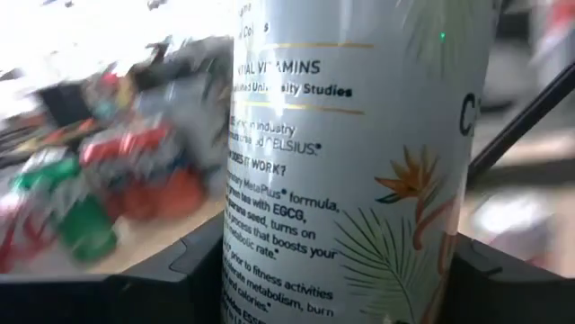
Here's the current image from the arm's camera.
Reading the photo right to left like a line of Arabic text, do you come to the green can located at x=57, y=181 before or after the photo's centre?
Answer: after
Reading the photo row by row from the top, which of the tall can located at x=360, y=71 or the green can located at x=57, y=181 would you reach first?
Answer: the tall can
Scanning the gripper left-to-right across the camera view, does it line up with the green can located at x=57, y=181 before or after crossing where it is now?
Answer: before
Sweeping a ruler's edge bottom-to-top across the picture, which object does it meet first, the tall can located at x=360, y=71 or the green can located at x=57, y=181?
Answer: the green can
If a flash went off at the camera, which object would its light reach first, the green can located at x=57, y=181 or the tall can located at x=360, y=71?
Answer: the tall can
